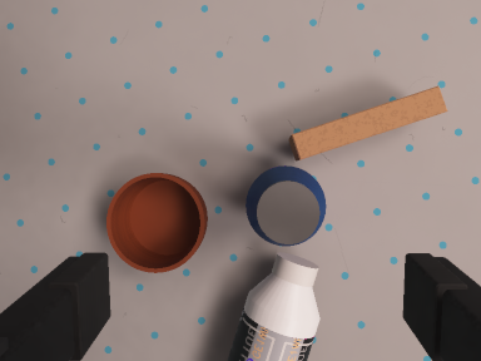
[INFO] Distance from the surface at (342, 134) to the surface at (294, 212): 91 mm
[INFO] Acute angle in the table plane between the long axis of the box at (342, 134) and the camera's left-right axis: 18 deg
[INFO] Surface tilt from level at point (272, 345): 5 deg
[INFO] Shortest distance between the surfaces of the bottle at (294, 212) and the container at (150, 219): 32 mm
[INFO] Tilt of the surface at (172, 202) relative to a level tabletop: 0 deg
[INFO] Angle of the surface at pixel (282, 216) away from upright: 90 deg
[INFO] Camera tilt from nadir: 4 deg
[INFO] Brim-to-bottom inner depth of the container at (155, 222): 33 mm
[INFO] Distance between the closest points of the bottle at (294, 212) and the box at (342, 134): 6 mm
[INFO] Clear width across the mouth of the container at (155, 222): 62 mm
